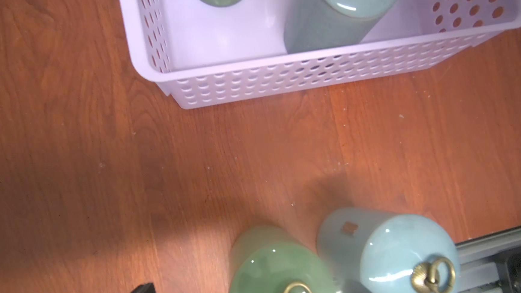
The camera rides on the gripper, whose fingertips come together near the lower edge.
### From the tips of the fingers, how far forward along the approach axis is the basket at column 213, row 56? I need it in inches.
7.9 in

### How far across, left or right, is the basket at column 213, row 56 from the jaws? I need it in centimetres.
4.3 cm left

